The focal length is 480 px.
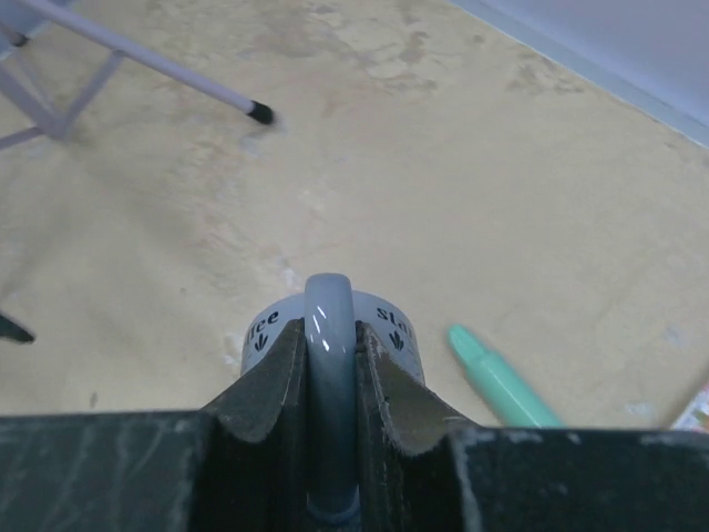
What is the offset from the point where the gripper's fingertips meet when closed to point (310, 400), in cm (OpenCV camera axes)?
(-0.4, 0.4, -3.2)

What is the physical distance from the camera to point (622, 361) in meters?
0.398

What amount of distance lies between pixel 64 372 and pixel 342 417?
0.421 m

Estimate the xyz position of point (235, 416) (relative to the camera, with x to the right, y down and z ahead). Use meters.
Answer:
(-0.019, 0.024, 0.076)

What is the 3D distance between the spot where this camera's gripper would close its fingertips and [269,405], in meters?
0.067

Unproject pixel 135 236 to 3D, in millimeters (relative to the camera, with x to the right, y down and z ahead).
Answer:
(-222, -30, 480)

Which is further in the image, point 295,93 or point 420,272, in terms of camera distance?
point 295,93

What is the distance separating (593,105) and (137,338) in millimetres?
500

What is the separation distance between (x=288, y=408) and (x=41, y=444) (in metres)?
0.050

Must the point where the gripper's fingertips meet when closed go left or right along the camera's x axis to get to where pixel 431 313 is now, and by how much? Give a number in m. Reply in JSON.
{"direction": "right", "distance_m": 0.074}

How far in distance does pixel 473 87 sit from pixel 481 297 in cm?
23.1

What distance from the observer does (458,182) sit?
0.471m

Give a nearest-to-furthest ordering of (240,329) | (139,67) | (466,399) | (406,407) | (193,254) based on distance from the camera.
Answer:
(406,407) → (466,399) → (240,329) → (193,254) → (139,67)

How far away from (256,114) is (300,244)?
15.0cm

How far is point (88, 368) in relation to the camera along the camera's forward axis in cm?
43.5

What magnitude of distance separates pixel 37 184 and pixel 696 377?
0.660 metres

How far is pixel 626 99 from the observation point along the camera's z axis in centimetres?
49.0

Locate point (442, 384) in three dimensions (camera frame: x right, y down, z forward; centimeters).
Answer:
(7.3, 9.9, 40.4)

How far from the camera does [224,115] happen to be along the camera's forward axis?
525 mm

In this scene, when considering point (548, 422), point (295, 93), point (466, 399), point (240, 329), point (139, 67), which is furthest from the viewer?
point (139, 67)

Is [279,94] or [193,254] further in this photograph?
[279,94]

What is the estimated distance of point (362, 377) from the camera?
0.097 metres

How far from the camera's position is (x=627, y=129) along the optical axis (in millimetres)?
476

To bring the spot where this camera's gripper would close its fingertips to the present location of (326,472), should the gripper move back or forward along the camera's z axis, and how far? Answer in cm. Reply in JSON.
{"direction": "back", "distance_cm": 3.2}

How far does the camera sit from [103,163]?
51.7 centimetres

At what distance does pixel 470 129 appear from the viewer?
0.492 metres

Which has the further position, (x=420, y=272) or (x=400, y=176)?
(x=400, y=176)
